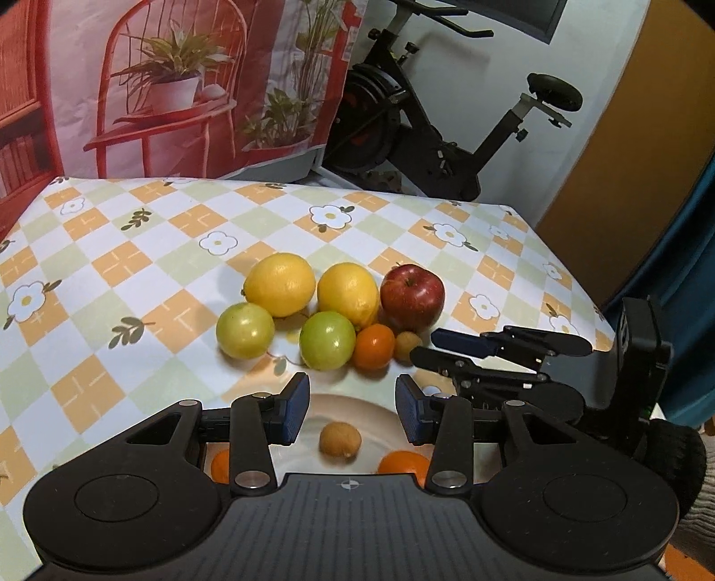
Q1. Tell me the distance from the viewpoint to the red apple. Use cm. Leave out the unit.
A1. 29.1

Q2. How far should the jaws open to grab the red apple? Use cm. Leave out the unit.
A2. 6.0

